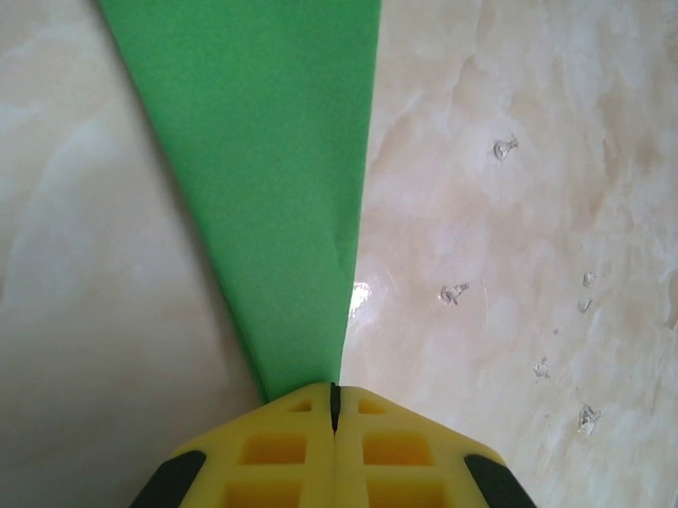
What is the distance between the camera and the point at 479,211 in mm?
130

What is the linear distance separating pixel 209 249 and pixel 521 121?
0.387 ft

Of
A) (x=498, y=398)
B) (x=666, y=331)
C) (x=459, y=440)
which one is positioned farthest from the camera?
(x=666, y=331)

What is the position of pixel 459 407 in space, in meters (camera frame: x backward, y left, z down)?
(-0.123, -0.038, 0.045)

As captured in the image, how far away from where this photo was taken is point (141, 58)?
0.247ft

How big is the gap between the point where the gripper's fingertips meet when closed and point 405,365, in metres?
0.026

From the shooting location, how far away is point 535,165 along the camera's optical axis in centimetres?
14.7

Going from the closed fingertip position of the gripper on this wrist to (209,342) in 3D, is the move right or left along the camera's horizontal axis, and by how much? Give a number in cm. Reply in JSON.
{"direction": "left", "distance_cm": 2.5}

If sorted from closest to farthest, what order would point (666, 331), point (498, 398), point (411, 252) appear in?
point (411, 252), point (498, 398), point (666, 331)

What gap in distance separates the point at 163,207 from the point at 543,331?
134 millimetres

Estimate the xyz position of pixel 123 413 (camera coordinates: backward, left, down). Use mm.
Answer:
(-74, 37, 28)

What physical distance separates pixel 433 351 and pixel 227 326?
6.1cm

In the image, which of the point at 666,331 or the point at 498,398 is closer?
the point at 498,398

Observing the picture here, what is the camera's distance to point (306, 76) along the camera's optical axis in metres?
0.094

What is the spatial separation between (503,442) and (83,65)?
0.494 ft

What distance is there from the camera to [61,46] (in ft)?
0.229

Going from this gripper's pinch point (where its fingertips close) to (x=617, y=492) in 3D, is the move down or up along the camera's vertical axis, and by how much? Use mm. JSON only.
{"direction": "down", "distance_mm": 67}

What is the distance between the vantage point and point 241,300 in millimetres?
86

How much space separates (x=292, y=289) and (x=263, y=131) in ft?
0.113

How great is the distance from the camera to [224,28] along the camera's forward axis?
0.084m

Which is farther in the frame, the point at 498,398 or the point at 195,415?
the point at 498,398

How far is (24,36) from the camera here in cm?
6.7

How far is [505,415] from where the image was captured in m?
0.136

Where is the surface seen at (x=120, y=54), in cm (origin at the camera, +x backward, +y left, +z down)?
(-7.5, 3.8, -3.7)

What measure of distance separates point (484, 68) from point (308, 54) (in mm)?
68

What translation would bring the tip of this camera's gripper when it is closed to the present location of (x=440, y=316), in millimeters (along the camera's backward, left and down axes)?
(-25, -30, -17)

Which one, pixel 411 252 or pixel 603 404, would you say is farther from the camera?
pixel 603 404
